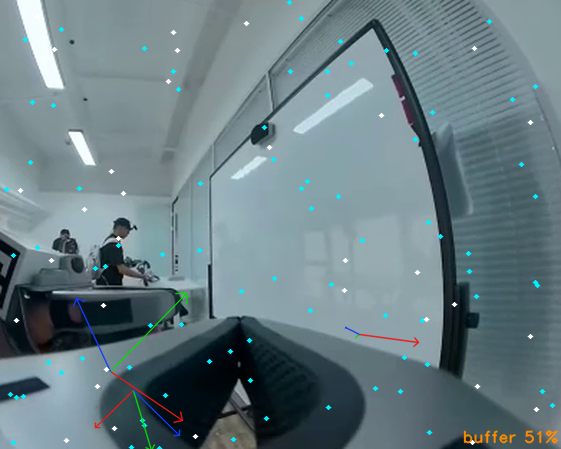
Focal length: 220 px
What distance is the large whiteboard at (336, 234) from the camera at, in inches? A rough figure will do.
21

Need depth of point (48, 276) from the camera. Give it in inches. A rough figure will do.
5

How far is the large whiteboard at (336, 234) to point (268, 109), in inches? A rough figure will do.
44

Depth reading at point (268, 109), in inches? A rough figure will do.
52

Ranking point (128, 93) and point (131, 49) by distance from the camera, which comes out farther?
point (128, 93)

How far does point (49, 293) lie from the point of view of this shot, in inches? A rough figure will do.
4

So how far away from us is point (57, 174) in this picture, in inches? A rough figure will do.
119

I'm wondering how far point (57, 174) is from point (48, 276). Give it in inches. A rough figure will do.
213

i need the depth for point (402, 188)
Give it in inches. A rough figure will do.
16

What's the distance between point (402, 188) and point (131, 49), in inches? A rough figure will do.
116

